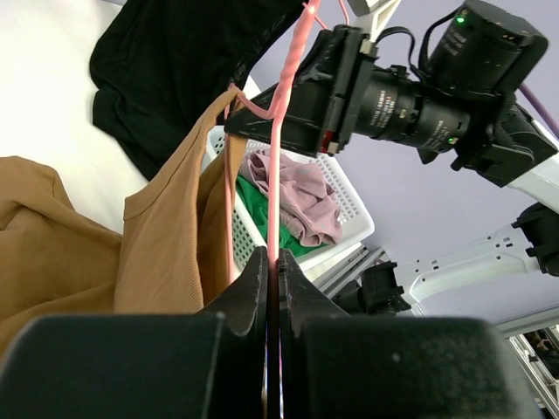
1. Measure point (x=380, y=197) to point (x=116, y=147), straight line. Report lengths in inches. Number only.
25.2
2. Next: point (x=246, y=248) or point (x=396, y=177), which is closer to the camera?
point (x=246, y=248)
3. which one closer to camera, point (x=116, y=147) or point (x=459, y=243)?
point (x=116, y=147)
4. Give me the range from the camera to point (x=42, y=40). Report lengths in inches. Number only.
21.0
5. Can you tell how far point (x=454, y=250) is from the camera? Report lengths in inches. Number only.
20.8
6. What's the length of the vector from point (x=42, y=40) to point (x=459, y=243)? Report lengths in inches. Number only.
36.2
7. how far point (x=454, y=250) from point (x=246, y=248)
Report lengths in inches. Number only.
12.7
